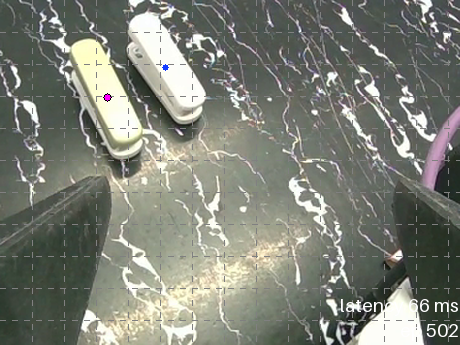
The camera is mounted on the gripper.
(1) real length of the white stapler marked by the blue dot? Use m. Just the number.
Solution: 0.110
